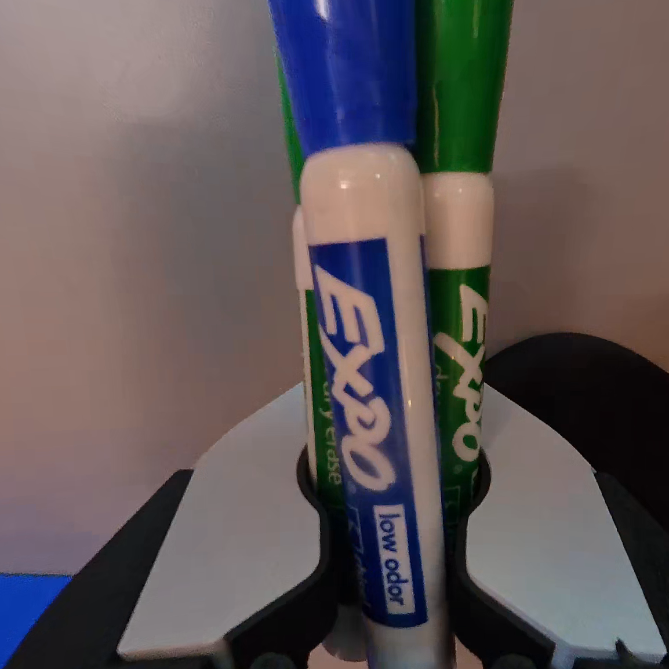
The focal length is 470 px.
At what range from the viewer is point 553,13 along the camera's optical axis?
0.140 meters

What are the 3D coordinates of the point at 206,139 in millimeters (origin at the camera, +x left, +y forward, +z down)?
(36, 162, -56)

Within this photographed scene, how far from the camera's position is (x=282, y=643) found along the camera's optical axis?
0.208ft

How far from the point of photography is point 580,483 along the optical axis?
0.081m

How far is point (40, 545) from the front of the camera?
0.210m

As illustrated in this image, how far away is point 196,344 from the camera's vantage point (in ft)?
0.584

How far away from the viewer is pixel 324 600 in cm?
6.9

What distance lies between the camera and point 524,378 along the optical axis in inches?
5.80

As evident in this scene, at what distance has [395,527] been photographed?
0.070 m

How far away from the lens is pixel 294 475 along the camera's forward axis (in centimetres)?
9.0

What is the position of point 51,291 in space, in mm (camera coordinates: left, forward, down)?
(94, 181, -11)

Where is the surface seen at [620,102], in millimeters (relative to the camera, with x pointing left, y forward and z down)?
(-85, 141, -66)
